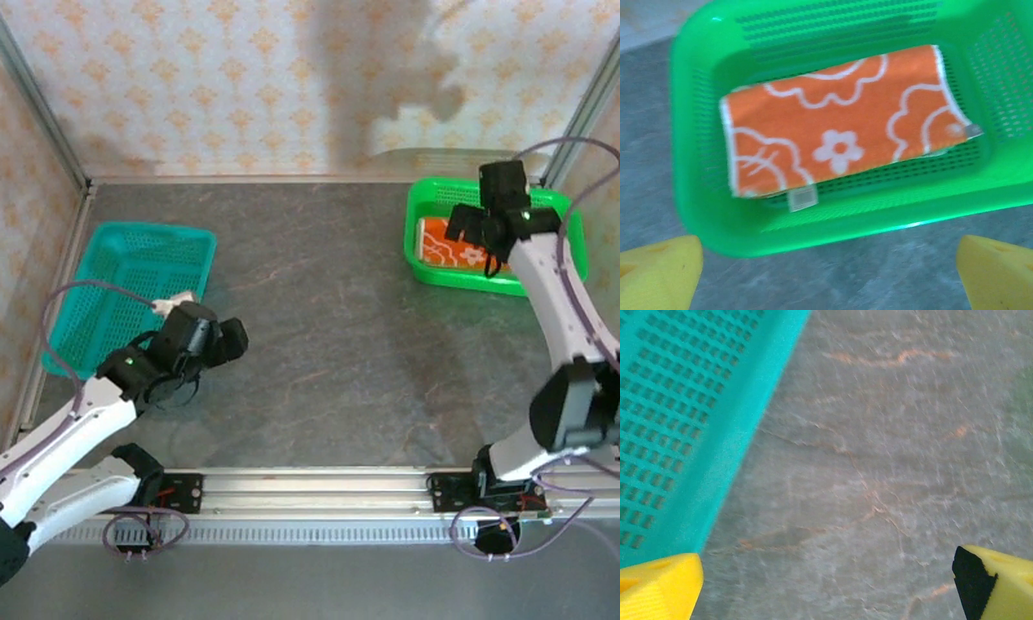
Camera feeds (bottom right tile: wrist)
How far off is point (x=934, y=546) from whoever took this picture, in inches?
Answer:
I'd estimate 10.3 in.
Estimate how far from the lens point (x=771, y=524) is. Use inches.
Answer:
Depth: 8.5 in.
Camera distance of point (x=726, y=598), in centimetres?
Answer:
Approximately 19.6 cm.
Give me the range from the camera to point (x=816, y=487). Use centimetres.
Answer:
23.5 cm or so.
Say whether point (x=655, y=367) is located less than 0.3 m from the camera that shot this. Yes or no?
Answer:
Yes
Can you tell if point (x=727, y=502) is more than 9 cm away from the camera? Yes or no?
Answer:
Yes
